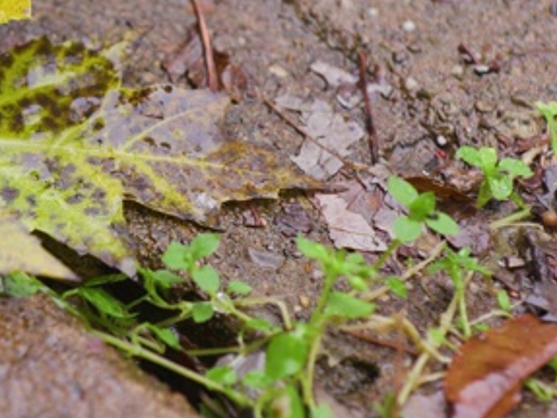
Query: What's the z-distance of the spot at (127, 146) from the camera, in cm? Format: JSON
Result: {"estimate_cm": 35}
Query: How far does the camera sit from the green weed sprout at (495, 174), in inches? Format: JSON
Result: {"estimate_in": 14}
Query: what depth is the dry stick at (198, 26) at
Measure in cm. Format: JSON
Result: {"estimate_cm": 39}
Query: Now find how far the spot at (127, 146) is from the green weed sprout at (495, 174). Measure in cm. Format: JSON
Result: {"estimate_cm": 8}
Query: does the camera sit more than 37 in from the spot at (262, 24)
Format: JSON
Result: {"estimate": false}
